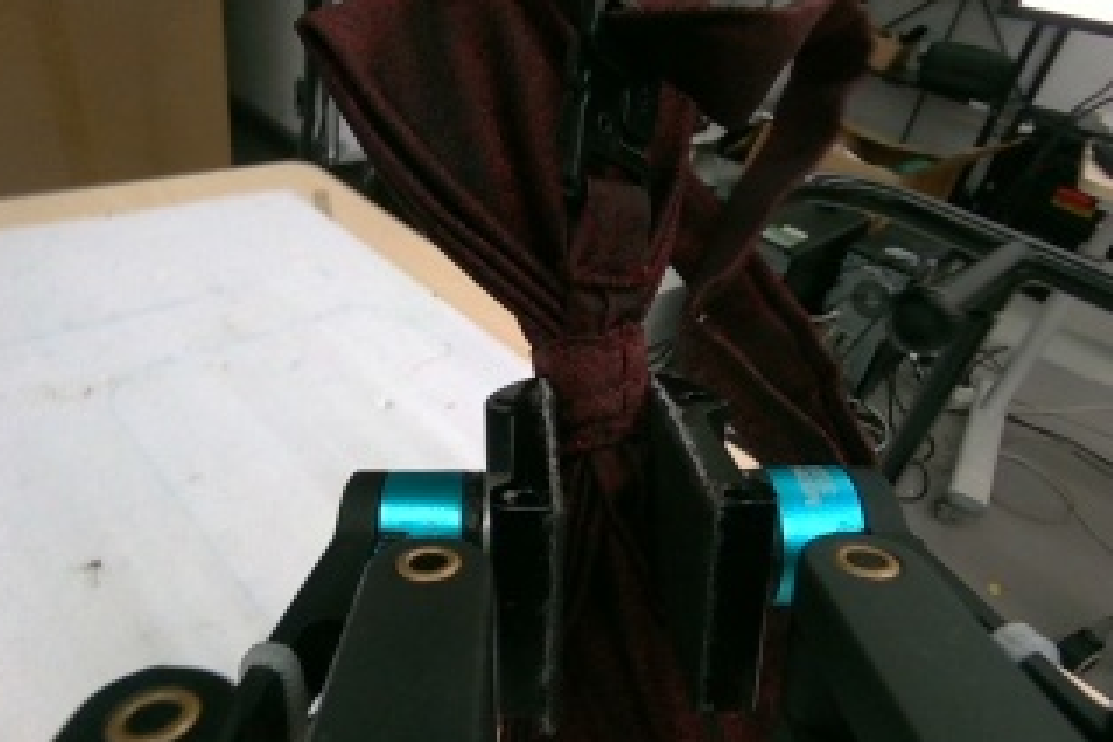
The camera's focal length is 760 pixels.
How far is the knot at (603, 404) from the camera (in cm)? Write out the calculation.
Physical size ≈ 1.5 cm
Opposite edges: (586, 339), (614, 444)
Size in pixels = √((614 − 586)² + (444 − 339)²) = 109 px
Distance = focal length × physical size / size in pixels = 760 × 1.5 / 109 = 10.5 cm
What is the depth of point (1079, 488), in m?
1.589
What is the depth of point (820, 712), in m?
0.070
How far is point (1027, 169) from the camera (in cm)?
216.8
